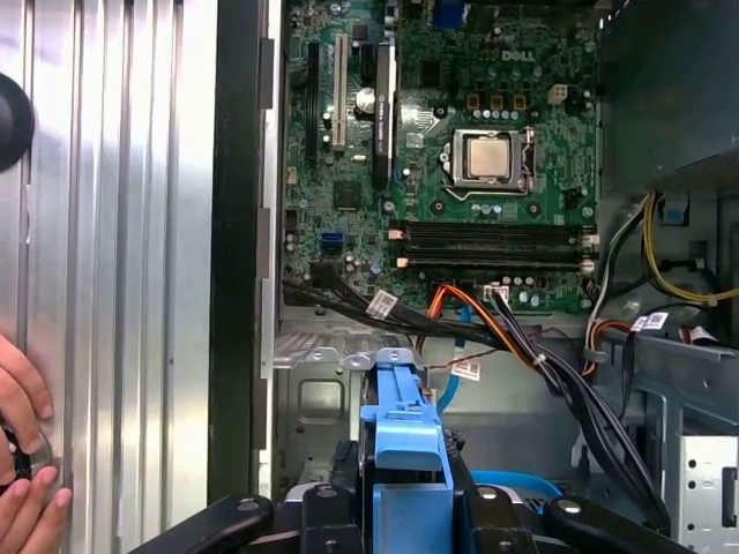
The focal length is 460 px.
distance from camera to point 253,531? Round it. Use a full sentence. Measured from the camera, point 253,531 is 0.10 m away.
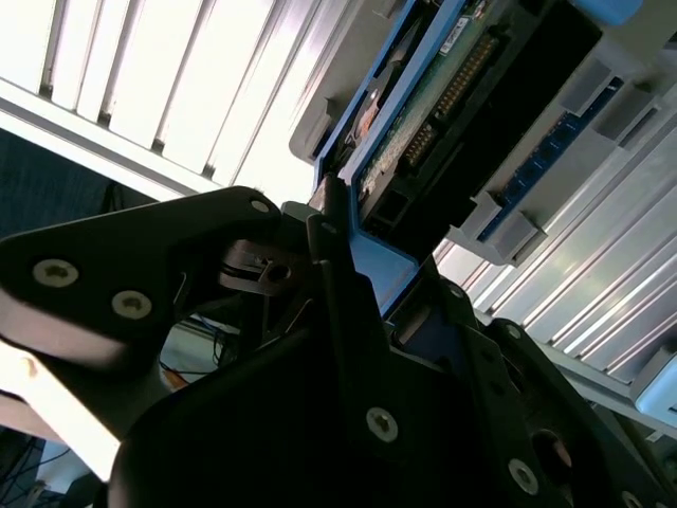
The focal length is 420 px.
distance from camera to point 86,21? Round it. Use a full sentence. Measured from the camera, point 86,21 is 0.27 m away.
